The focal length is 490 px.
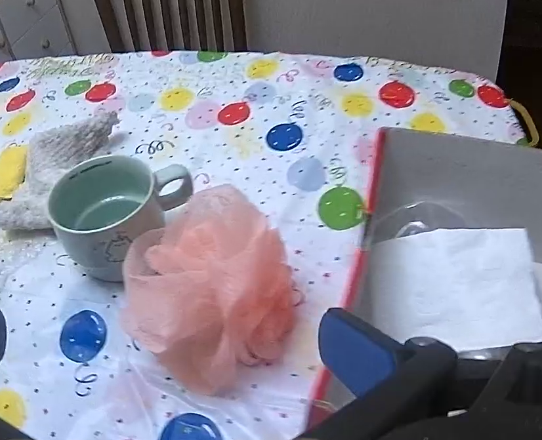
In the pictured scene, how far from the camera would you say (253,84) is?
22.14 inches

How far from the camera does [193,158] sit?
0.477m

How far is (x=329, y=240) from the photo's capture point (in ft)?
1.297

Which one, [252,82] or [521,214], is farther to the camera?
[252,82]

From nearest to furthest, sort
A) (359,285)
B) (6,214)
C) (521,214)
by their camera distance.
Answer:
1. (359,285)
2. (521,214)
3. (6,214)

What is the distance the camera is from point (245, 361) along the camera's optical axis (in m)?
0.315

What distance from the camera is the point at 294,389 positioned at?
0.309 metres

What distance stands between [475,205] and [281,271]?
0.157 meters

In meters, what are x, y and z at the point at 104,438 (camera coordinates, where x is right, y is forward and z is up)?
(-0.102, 0.284, -0.145)

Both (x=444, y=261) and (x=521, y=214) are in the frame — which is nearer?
(x=444, y=261)

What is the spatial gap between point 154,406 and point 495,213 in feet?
0.911

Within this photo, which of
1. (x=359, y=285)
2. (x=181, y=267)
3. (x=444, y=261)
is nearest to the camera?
(x=359, y=285)

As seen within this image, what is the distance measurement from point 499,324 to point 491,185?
10.0 cm

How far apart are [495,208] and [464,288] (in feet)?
0.249

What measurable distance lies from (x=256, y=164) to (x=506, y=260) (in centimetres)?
24.9

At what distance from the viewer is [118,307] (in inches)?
14.03

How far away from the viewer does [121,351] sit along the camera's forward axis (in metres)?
0.331

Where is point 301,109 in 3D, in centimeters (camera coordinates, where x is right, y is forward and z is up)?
(3.5, 52.0, 11.7)

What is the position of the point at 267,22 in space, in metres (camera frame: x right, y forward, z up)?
(0.006, 1.233, 0.521)

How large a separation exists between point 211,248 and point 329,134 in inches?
9.33

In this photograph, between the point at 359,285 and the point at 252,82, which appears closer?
the point at 359,285

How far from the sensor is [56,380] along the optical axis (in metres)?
0.313

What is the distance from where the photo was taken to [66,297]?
0.364m
